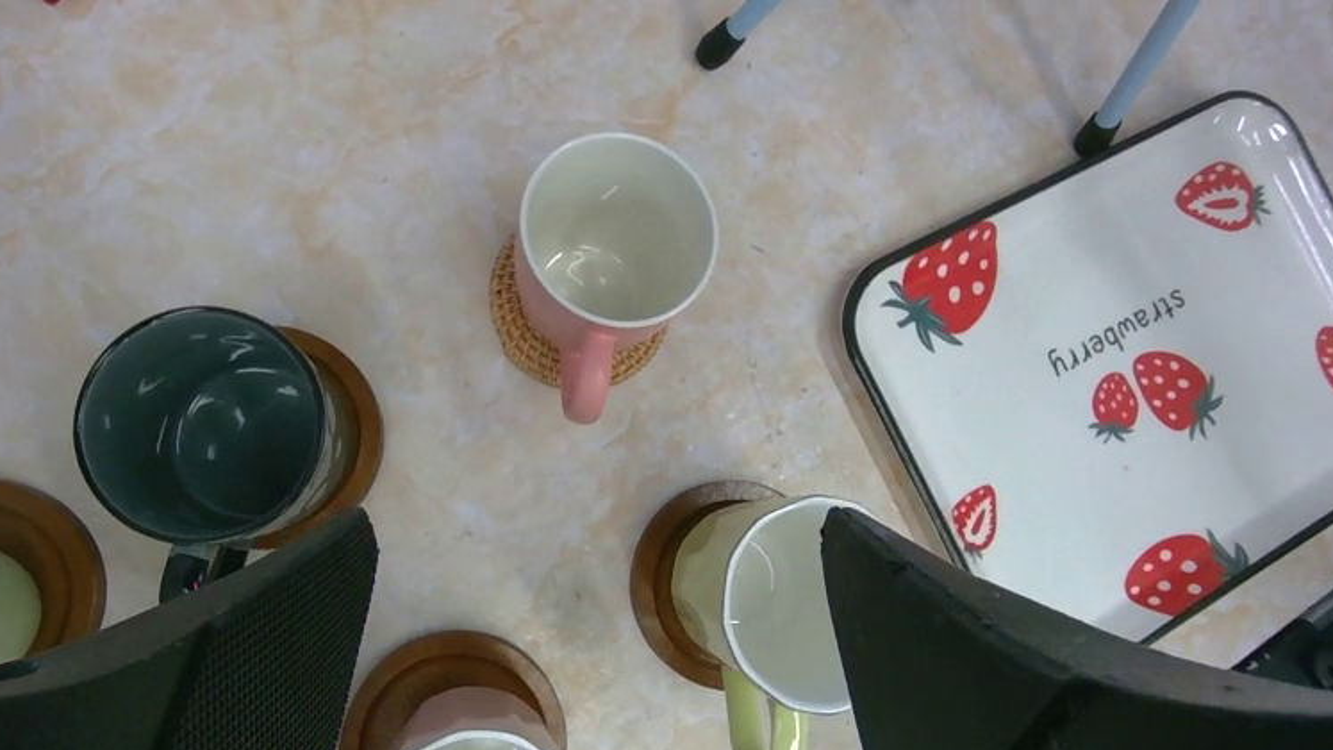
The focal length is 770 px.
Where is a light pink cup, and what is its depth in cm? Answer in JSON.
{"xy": [620, 215], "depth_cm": 36.7}
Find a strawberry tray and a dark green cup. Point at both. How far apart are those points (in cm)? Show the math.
Strawberry tray: pixel (1092, 340), depth ≈ 46.7 cm
Dark green cup: pixel (215, 454), depth ≈ 36.6 cm
Difference in the image plane ≈ 49.0 cm
Depth difference = 46.7 - 36.6 = 10.1 cm
Total distance = √(difference in the image plane² + depth difference²) = √(49.0² + 10.1²) = 50.0 cm
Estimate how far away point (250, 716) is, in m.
0.10
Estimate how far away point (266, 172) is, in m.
0.40
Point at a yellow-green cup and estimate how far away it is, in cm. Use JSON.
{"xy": [771, 695], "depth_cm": 28.9}
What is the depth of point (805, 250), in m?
0.44
